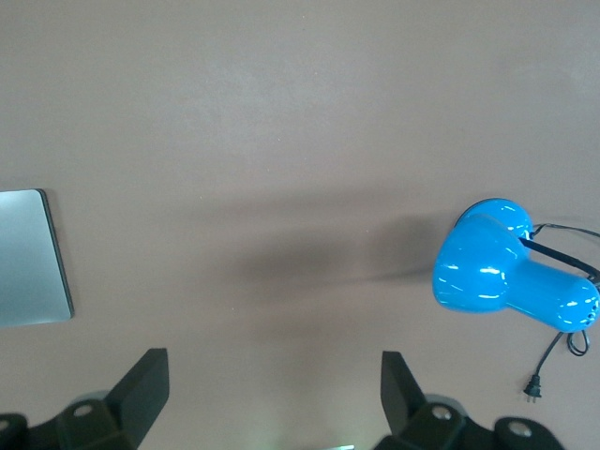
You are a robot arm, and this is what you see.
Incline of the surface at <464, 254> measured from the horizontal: 39°
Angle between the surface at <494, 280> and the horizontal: 34°
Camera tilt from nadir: 13°
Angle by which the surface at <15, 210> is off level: 1°
